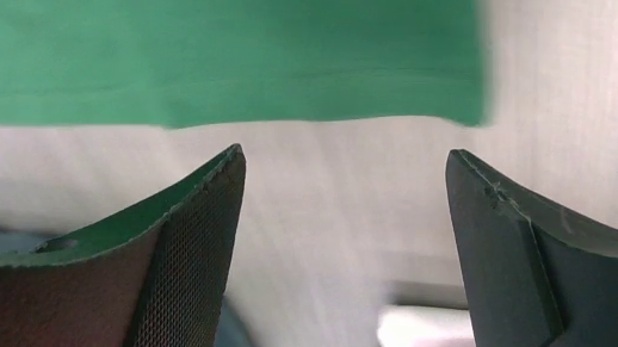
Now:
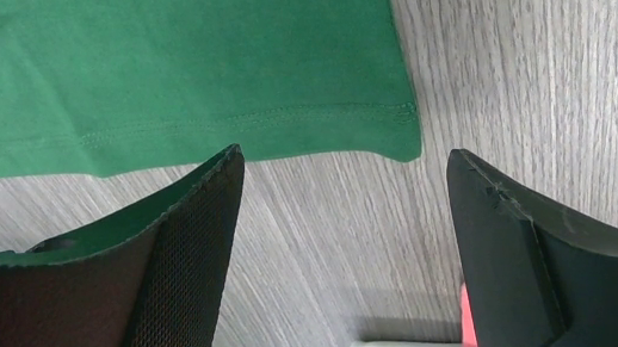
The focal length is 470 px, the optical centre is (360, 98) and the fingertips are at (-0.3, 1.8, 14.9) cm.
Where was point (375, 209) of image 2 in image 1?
[431, 174]
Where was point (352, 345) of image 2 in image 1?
[387, 308]
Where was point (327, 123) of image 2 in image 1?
[398, 87]
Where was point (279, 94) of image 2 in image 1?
[356, 56]
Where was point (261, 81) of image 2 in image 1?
[340, 43]
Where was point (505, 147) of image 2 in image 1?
[568, 121]
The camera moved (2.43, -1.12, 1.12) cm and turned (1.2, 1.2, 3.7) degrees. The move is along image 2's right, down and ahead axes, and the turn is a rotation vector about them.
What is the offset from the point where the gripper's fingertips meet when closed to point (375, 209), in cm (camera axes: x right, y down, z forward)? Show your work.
In image 1: (431, 174)
Lens distortion: small
Corrected for the turn = (431, 174) rotated by (-1.2, -1.2, -3.7) degrees = (426, 179)
Disparity in x = 426 − 375 = 51 px
Pixels from centre = 426 − 360 = 66 px
Depth = (focal length × move right − pixels from centre × move ahead) ÷ disparity = (470 × 2.43 − 66 × 1.12) ÷ 51 = (1142.1 − 73.92) ÷ 51 = 1068.18 ÷ 51 = 20.9 cm
Right of the camera = (x − centre x) × depth ÷ focal length = (375 − 360) × 20.9 ÷ 470 = 0.7 cm
Down from the camera = (y − centre y) × depth ÷ focal length = (209 − 98) × 20.9 ÷ 470 = 4.9 cm
From the fingertips = (right, down, depth) − fingertips = (0.7, 4.9, 20.9) − (-0.3, 1.8, 14.9) = (1.0, 3.1, 6.0) cm
Between the fingers? no
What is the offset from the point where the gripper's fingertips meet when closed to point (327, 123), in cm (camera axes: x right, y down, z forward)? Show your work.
In image 1: (398, 87)
Lens distortion: small
Corrected for the turn = (398, 87) rotated by (-1.2, -1.2, -3.7) degrees = (388, 95)
Disparity in x = 388 − 327 = 61 px
Pixels from centre = 388 − 360 = 28 px
Depth = (focal length × move right − pixels from centre × move ahead) ÷ disparity = (470 × 2.43 − 28 × 1.12) ÷ 61 = (1142.1 − 31.36) ÷ 61 = 1110.74 ÷ 61 = 18.2 cm
Right of the camera = (x − centre x) × depth ÷ focal length = (327 − 360) × 18.2 ÷ 470 = -1.3 cm
Down from the camera = (y − centre y) × depth ÷ focal length = (123 − 98) × 18.2 ÷ 470 = 1.0 cm
From the fingertips = (right, down, depth) − fingertips = (-1.3, 1.0, 18.2) − (-0.3, 1.8, 14.9) = (-1.0, -0.8, 3.3) cm
Between the fingers? no
